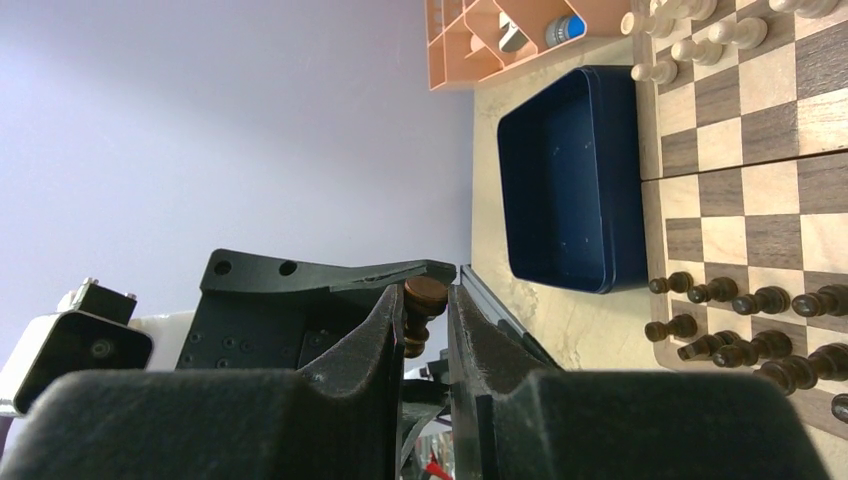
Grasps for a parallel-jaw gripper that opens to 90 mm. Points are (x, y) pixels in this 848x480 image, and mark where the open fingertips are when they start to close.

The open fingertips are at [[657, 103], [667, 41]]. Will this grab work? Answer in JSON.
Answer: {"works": true}

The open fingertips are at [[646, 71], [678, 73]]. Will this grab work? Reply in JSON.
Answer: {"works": true}

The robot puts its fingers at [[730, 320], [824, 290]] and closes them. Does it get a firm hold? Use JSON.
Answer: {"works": false, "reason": "blocked"}

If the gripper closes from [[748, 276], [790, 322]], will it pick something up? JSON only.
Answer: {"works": true}

